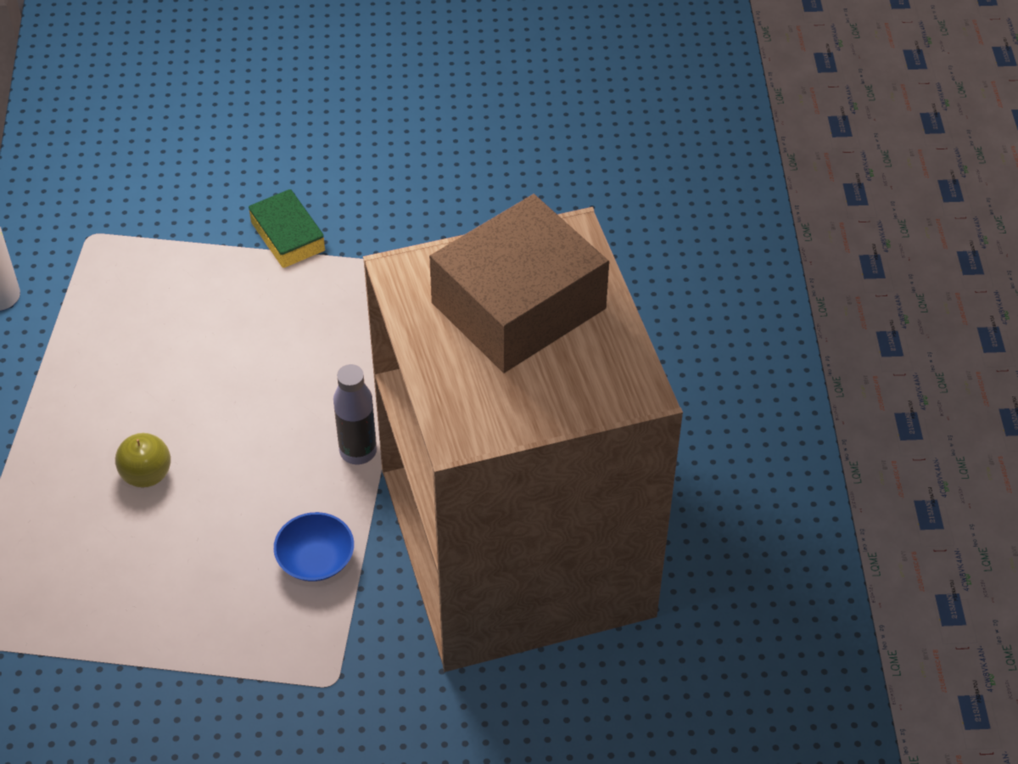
- The sponge at (x=287, y=228) vs the box at (x=518, y=282): how much deeper into the scene is the first? [feet]
- 2.0 feet
- Tell me the distance from the camera to the bottle at (x=355, y=416). [feet]
- 7.0 feet
- Is the bowl at (x=313, y=546) nearer to the camera than the surface at (x=796, y=81), or the other way round?
- the bowl at (x=313, y=546)
